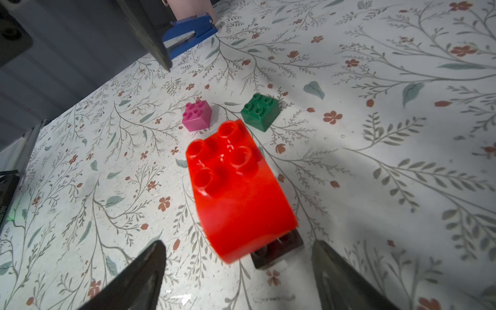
Q: how wide is the pink brick seen at (196, 118), more than 58mm?
A: Nope
Q: What depth does the camera see the pink brick seen at (196, 118) at?
A: 225mm, roughly.
Q: What's the distance to the blue stapler from the camera position?
A: Depth: 396mm.
Q: I need the actual distance from the pink brick seen at (196, 118) to the dark green brick seen at (260, 111), not the on-screen one.
A: Estimated: 86mm.
